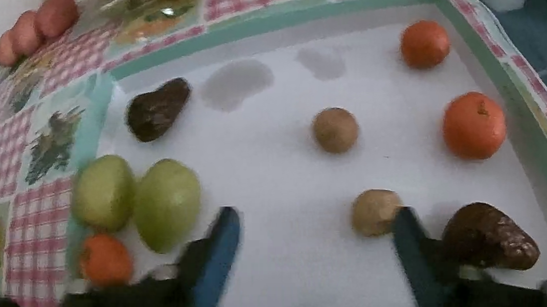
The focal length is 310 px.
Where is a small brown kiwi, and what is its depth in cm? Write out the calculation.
Location: (336, 130)
Edges: (319, 113), (352, 146)
Apparent size = √((352 − 319)² + (146 − 113)²) = 47 px
Real size ≈ 2.7 cm
Depth = focal length × real size ÷ apparent size = 310 × 2.7 ÷ 47 = 17.8 cm
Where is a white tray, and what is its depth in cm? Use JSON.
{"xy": [311, 288], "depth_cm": 14.5}
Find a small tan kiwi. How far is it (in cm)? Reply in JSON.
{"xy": [375, 209], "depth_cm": 14.4}
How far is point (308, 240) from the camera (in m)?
0.158
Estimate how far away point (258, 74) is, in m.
0.229
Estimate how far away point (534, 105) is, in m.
0.189
